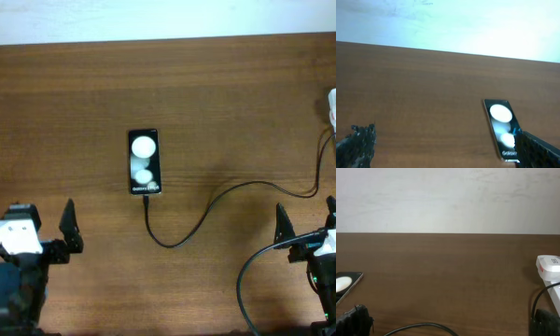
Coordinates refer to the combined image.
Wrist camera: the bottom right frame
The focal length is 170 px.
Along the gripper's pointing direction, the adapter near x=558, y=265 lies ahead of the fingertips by 218 millimeters.
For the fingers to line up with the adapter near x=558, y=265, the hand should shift 202 millimeters to the right.
